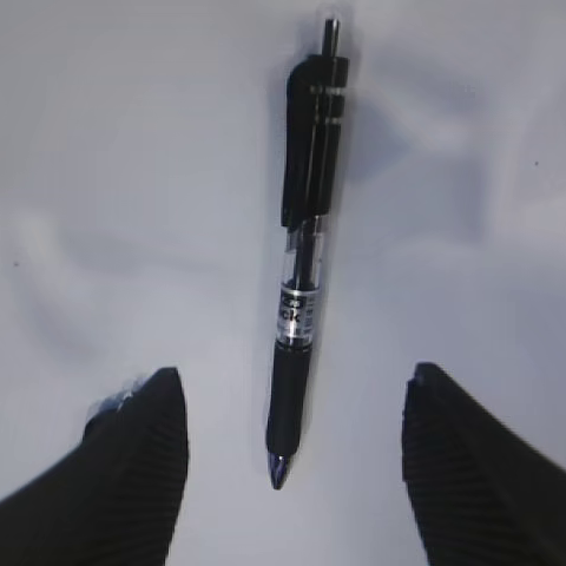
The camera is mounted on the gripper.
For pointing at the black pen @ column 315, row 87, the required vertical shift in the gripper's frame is up.
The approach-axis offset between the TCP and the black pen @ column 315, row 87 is 0.059 metres.
